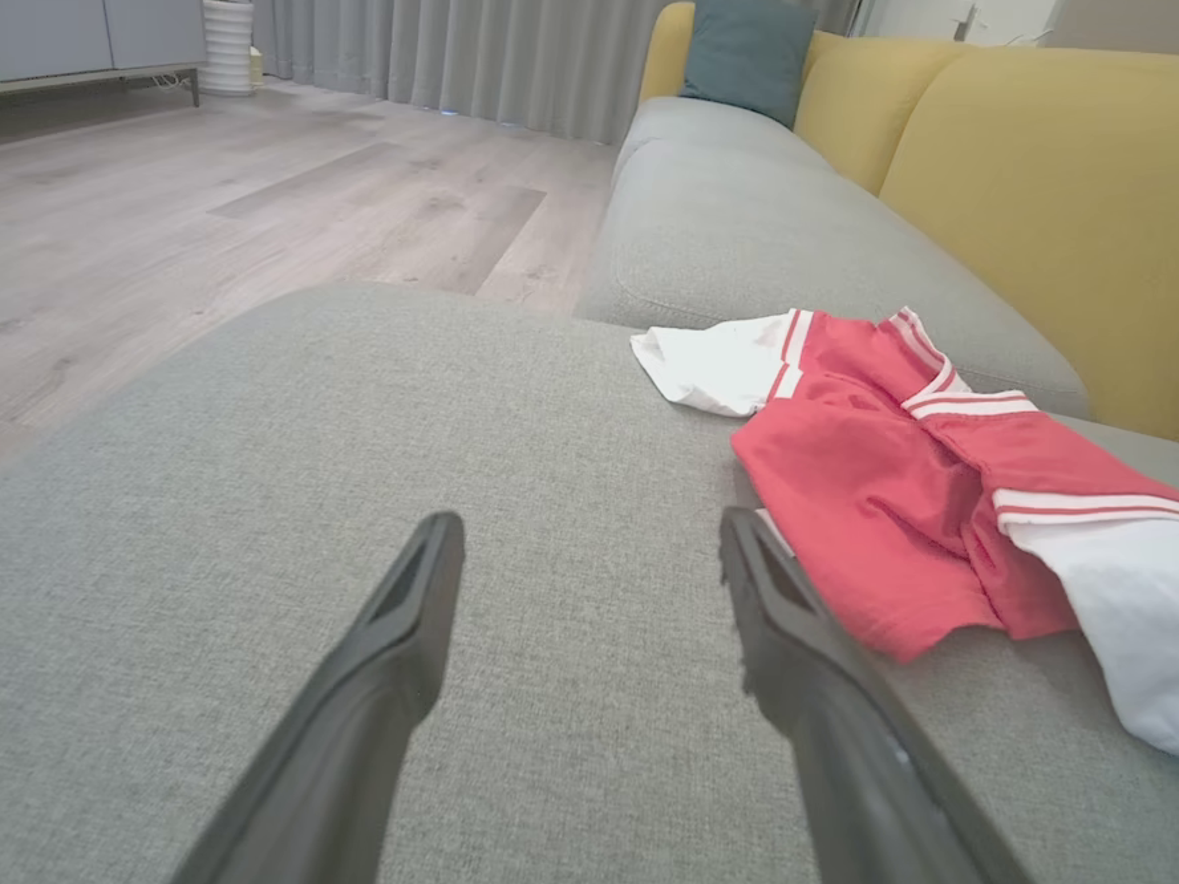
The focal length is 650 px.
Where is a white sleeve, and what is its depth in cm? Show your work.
Pixel: (714, 367)
Endpoints: (649, 377), (781, 362)
Span in pixels = √((781 − 649)² + (377 − 362)²) = 133 px
Actual span ≈ 9.0 cm
Depth = focal length × actual span / span in pixels = 650 × 9.0 / 133 = 44.0 cm
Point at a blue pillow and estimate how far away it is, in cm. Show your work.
Pixel: (750, 41)
Endpoints: (690, 41), (802, 66)
Span in pixels = √((802 − 690)² + (66 − 41)²) = 115 px
Actual span ≈ 43.8 cm
Depth = focal length × actual span / span in pixels = 650 × 43.8 / 115 = 247.6 cm
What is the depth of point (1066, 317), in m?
0.805
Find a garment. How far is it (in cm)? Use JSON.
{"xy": [963, 519], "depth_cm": 29.1}
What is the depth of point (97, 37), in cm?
202.3
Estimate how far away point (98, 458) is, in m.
0.289
